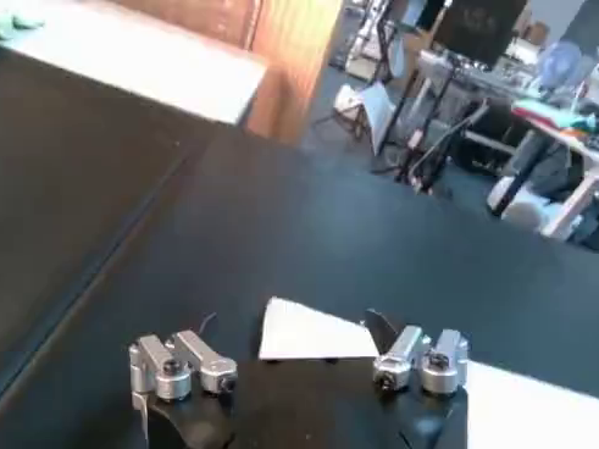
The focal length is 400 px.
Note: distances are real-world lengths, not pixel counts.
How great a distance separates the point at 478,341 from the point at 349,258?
133mm

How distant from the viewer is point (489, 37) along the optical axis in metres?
2.01

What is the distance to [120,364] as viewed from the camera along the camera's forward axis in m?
0.22

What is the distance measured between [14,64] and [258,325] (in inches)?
19.52

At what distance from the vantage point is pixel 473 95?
7.169 ft

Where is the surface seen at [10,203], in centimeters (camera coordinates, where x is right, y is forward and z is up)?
(-22.3, 29.5, 1.7)

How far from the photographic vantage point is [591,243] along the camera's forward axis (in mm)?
3057

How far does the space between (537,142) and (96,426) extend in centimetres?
429.6

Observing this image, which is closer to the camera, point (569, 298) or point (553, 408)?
point (553, 408)

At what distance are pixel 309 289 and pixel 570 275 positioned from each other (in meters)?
0.40

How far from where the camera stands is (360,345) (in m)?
0.30

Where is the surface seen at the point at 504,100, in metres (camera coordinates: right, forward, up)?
(1.020, 2.069, 0.619)

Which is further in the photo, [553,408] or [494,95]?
[494,95]

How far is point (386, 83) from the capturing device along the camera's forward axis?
391.5 centimetres

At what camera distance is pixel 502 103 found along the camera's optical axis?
6.677 ft

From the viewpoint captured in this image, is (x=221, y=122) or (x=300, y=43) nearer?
(x=221, y=122)

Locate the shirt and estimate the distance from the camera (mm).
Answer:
(308, 331), 293 mm

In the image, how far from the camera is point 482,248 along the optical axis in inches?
20.40
